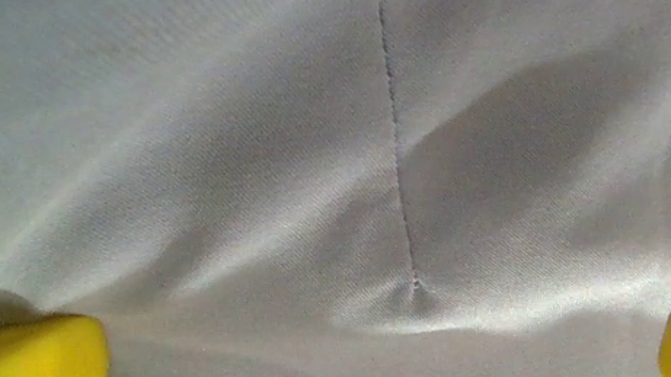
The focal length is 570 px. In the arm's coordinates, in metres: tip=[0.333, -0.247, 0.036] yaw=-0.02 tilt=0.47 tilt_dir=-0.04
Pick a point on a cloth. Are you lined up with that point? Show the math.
Cloth: at (389, 96)
Where the gripper would land: (323, 260)
Offset right in the picture ≈ 0.013 m
Offset up in the picture ≈ 0.031 m
Picture right, in the arm's axes = (cos(yaw), sin(yaw)) = (cos(-0.02), sin(-0.02)) = (1.000, -0.020)
Picture up, in the arm's axes = (-sin(yaw), cos(yaw)) = (0.020, 1.000)
Move = offset right * picture right + offset up * picture up = 0.013 * (1.000, -0.020) + 0.031 * (0.020, 1.000) = (0.014, 0.031) m
Goal = tip + move = (0.333, -0.247) + (0.014, 0.031) = (0.347, -0.216) m
Length of the move = sqrt(0.014^2 + 0.031^2) = 0.034 m
Lined up (within 0.02 m)? 0.034 >= 0.02, so no
